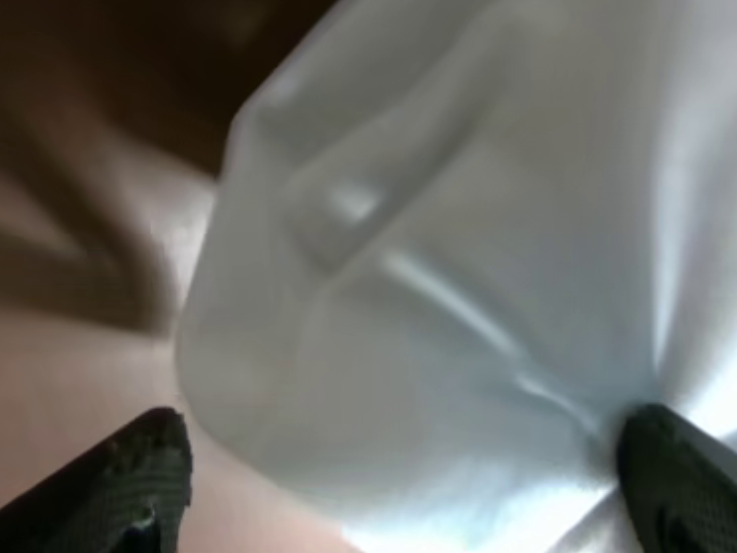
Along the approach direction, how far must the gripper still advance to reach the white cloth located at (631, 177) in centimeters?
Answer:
2.9
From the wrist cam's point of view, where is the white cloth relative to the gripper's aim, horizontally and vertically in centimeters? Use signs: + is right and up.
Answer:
[+3.8, +3.0]
